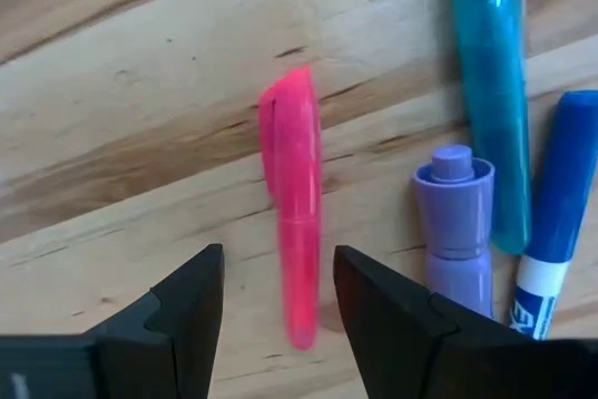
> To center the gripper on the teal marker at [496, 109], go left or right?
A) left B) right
B
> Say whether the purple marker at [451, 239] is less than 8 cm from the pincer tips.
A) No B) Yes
B
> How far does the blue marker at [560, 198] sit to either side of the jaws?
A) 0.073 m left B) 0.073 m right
B
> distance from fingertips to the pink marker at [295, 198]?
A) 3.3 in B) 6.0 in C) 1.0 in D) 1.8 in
C
